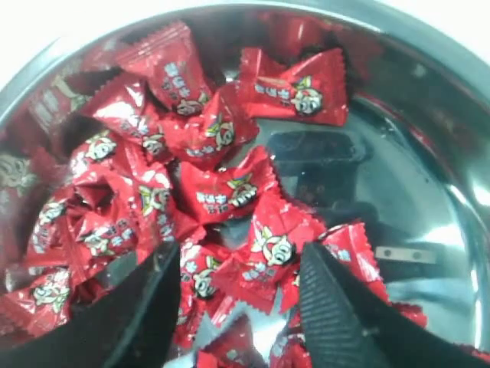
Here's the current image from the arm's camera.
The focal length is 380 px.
How far is the candy at x=272, y=248 from my fingertips?

0.022 m

